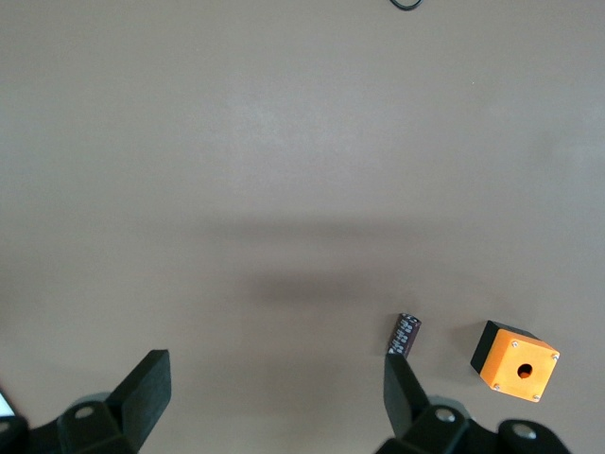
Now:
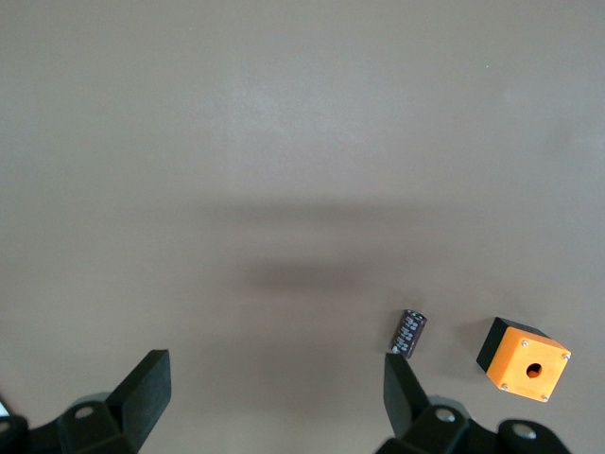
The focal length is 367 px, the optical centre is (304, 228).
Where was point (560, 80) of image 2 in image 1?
[540, 96]
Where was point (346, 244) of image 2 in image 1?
[343, 250]
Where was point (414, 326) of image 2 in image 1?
[409, 329]
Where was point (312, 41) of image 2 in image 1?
[309, 60]
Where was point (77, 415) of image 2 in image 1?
on the gripper
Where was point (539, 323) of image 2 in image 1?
[529, 325]
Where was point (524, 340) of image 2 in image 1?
[514, 341]
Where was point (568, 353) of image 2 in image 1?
[557, 353]
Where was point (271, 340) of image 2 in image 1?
[272, 343]
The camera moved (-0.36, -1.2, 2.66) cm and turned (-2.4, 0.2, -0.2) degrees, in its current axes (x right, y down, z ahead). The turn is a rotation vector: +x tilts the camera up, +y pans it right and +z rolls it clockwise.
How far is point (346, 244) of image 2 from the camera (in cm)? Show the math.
Same point in image 1: (343, 250)
Lens distortion: small
Corrected for the turn = (343, 250) rotated by (2.4, -0.2, 0.2) degrees = (342, 235)
Disparity in y = 235 - 244 = -9 px, too small to triangulate
Estimated depth ≈ 49.7 cm
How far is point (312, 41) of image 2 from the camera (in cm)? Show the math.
Same point in image 1: (309, 60)
Lens distortion: small
Corrected for the turn = (309, 60) rotated by (2.4, -0.2, 0.2) degrees = (308, 41)
Disparity in x = 308 - 312 = -4 px, too small to triangulate
Estimated depth ≈ 44.6 cm
